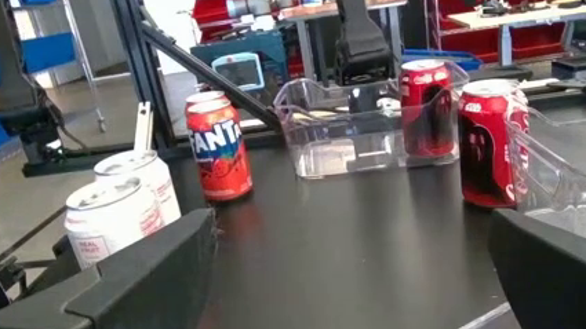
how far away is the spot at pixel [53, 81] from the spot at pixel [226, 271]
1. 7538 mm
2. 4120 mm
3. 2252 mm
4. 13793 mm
2
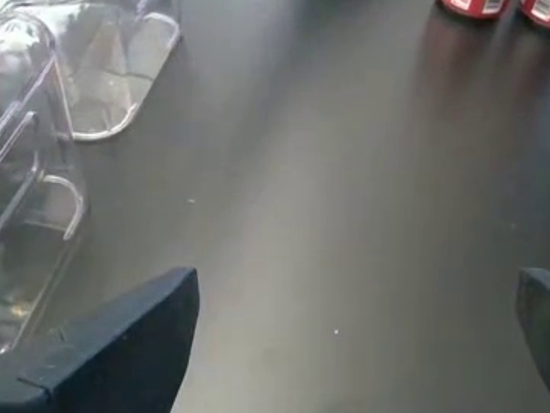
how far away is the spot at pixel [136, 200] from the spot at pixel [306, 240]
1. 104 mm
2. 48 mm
1
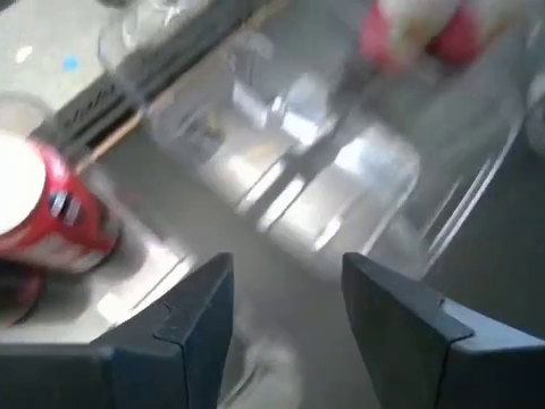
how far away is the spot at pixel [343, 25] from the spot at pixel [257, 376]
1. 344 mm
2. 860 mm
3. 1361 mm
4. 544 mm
1
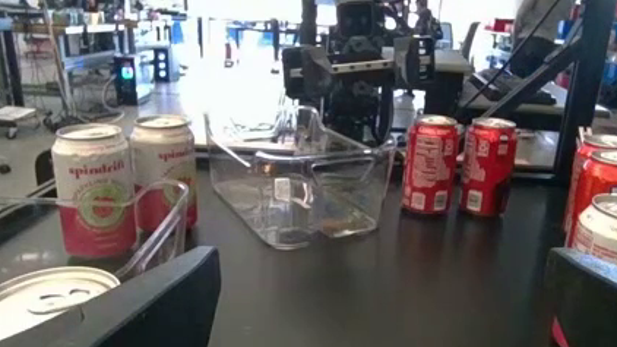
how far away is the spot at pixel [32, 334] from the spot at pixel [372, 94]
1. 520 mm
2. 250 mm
1
